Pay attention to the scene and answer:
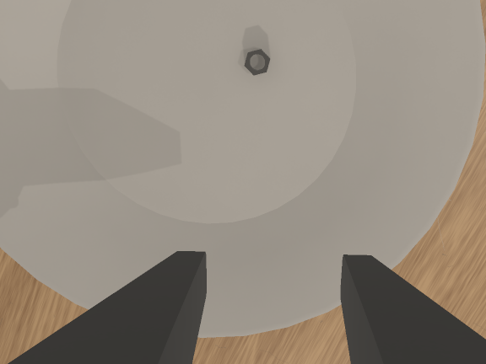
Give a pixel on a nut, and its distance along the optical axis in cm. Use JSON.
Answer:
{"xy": [250, 66], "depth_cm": 21.9}

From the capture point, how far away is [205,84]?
0.227m

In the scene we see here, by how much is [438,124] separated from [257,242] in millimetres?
94

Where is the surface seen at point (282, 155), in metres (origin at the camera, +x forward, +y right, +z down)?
(0.233, 0.017, -0.012)

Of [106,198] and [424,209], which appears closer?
[424,209]

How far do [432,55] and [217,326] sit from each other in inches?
5.83

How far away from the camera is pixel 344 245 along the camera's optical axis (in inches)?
9.05

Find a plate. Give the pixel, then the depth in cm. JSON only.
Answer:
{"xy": [197, 142], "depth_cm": 23.4}

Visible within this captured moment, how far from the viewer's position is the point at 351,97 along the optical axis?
0.733 feet

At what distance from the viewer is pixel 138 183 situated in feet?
0.792

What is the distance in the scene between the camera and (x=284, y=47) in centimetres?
22.0

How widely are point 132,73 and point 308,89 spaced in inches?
2.96

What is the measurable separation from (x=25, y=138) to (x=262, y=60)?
10.7cm

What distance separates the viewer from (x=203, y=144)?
0.769 feet

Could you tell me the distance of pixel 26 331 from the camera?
27.1 centimetres

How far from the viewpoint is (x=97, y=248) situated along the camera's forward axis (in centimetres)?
24.1

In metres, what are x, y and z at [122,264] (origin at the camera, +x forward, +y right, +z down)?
(0.242, -0.054, 0.037)
